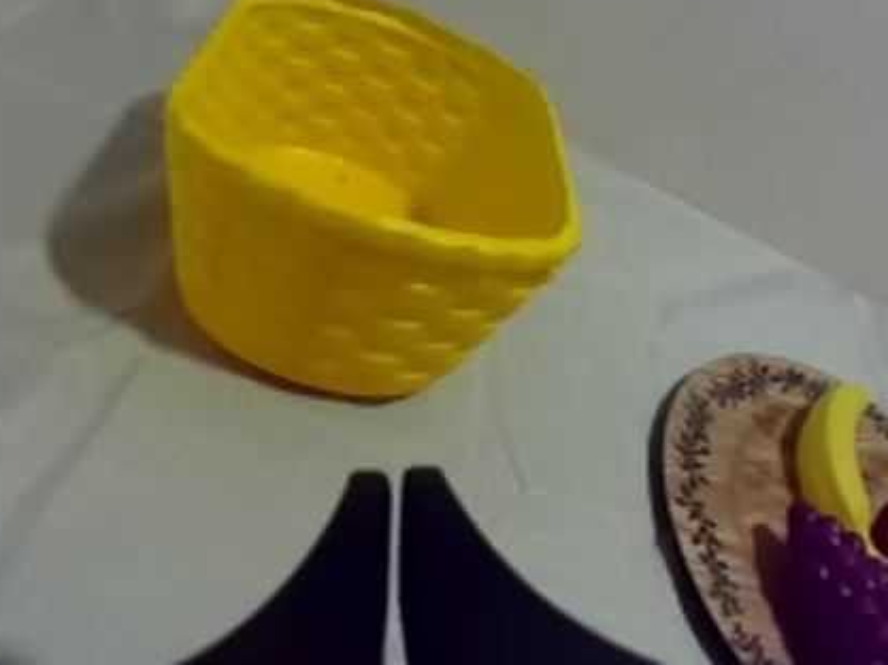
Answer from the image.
Q1. The basket @ (329, 143) remains still. In the picture, must the round wooden board @ (737, 406) travel down or up to get to it?
(A) up
(B) down
A1. A

Q2. Is the width of the basket @ (329, 143) smaller than 9 cm?
(A) Yes
(B) No
A2. B

Q3. The basket @ (329, 143) is where the round wooden board @ (737, 406) has to end up. Which way does it move, left or right?
(A) left
(B) right
A3. A

Q4. To reach the basket @ (329, 143), which way would the curved glossy banana need to slide across the image, right or left?
(A) right
(B) left
A4. B

Q5. To be placed on the basket @ (329, 143), does the curved glossy banana have to go down or up in the frame?
(A) down
(B) up
A5. B

